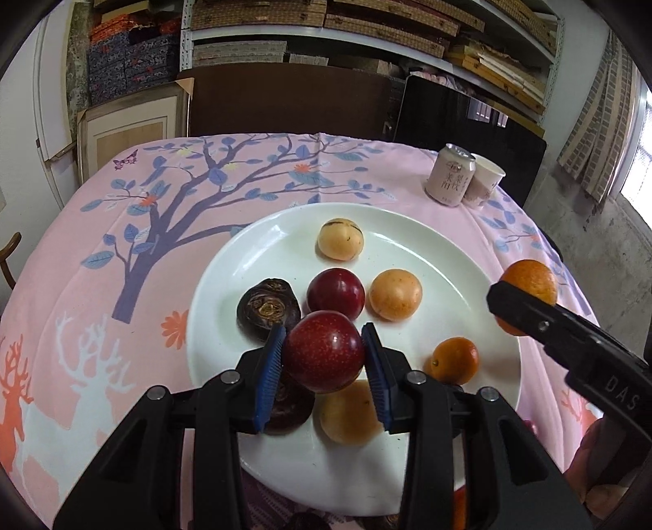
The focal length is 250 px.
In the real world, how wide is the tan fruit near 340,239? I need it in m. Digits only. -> 0.041
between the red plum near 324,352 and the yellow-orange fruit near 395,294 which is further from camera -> yellow-orange fruit
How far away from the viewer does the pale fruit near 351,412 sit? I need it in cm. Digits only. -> 11.1
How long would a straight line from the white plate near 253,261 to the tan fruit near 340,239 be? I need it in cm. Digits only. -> 7.5
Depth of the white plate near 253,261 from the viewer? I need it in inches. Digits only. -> 7.7
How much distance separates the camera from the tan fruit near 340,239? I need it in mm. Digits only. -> 210
